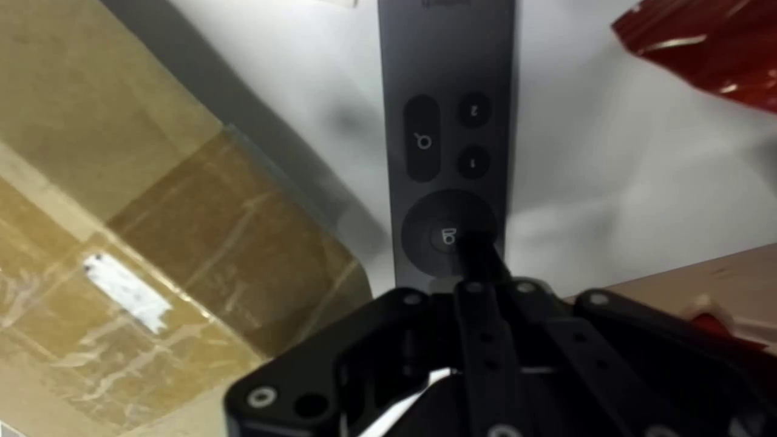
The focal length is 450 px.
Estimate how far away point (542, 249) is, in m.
0.191
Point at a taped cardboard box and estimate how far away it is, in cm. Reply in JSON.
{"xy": [183, 242], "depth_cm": 10.9}
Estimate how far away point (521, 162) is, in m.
0.176
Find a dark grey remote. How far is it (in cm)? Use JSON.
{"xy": [446, 67], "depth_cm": 15.6}
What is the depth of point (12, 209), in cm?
10.0
